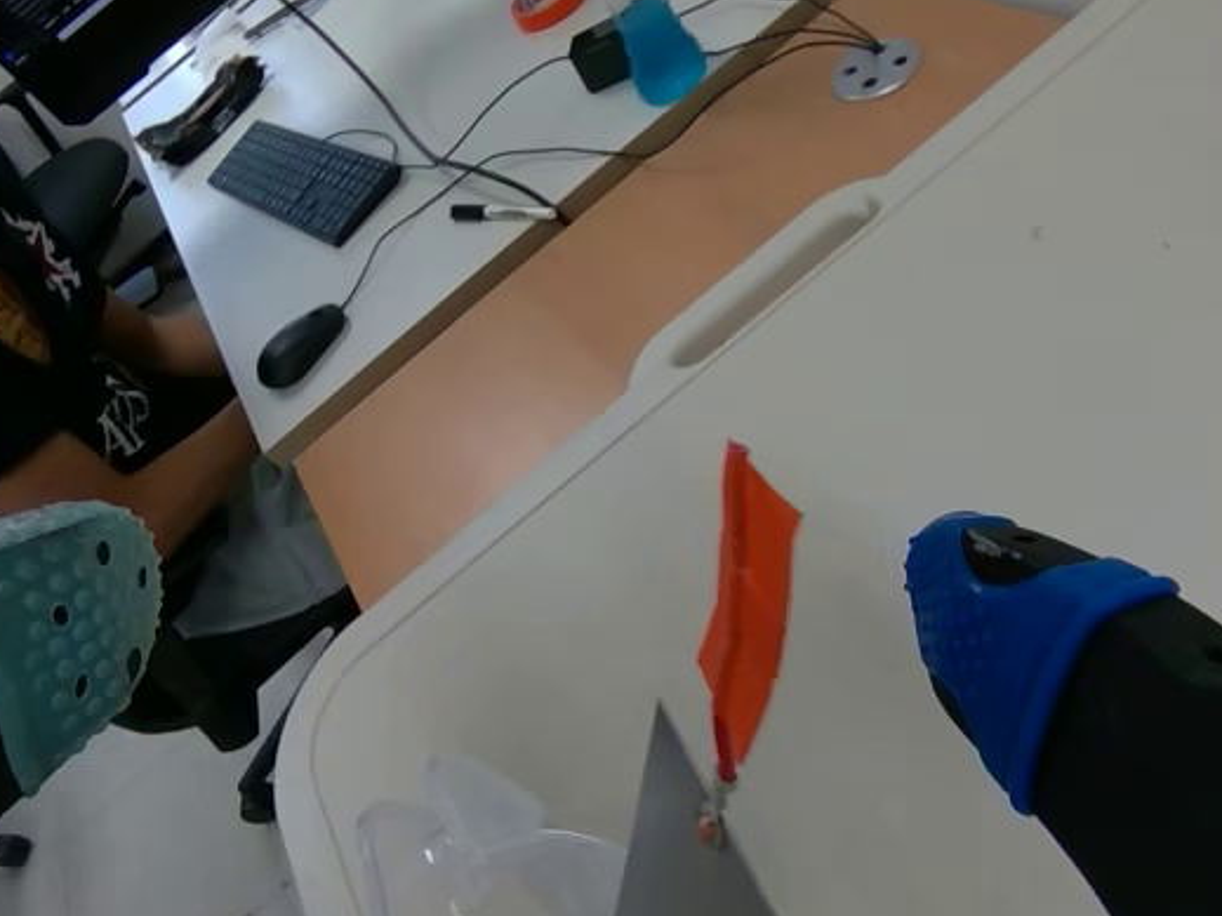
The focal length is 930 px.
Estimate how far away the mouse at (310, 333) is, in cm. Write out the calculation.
Actual span ≈ 10.2 cm
Opposite edges: (262, 382), (337, 307)
Apparent span = √((337 − 262)² + (382 − 307)²) = 106 px
Depth = focal length × actual span ÷ apparent span = 930 × 10.2 ÷ 106 = 89.5 cm
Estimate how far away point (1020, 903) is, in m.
0.220
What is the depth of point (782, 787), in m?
0.260
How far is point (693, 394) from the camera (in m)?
0.347
